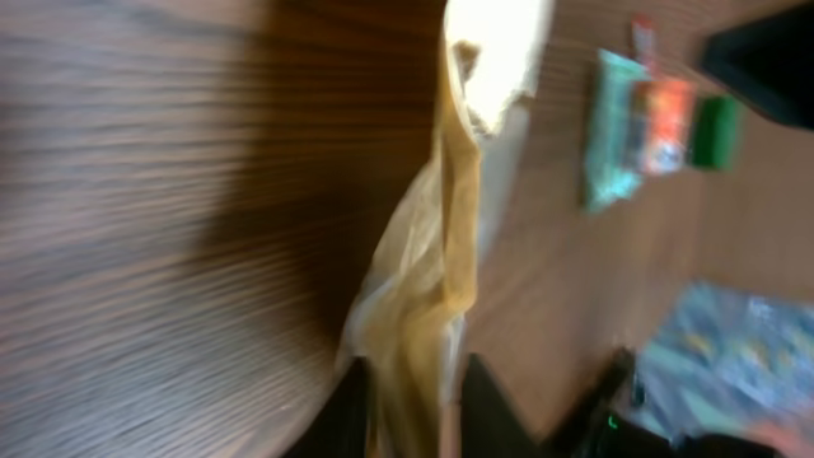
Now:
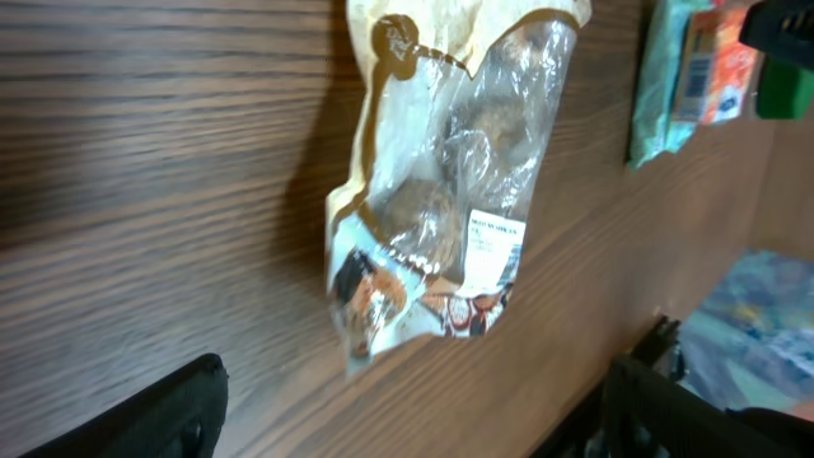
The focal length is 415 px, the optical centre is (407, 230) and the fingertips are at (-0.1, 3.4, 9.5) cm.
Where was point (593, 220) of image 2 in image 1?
[556, 259]
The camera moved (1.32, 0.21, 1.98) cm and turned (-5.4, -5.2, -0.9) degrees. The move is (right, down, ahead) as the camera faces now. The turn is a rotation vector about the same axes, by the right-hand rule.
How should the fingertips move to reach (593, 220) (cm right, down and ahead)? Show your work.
Match in image 1: (556, 259)
Lens distortion: small
Corrected for the turn = (556, 259) rotated by (5.4, 5.2, 0.9) degrees = (599, 223)
Shift in x = 599 - 593 = 6 px, too small to triangulate
Depth ≈ 31.8 cm
Right of the camera = (x - centre x) * depth / focal length = (593 - 407) * 31.8 / 415 = 14.3 cm
Down from the camera = (y - centre y) * depth / focal length = (220 - 230) * 31.8 / 415 = -0.8 cm
From the fingertips = (right, down, depth) - fingertips = (14.3, -0.8, 31.8) - (-0.1, 3.4, 9.5) = (14.4, -4.2, 22.3) cm
Between the fingers? no
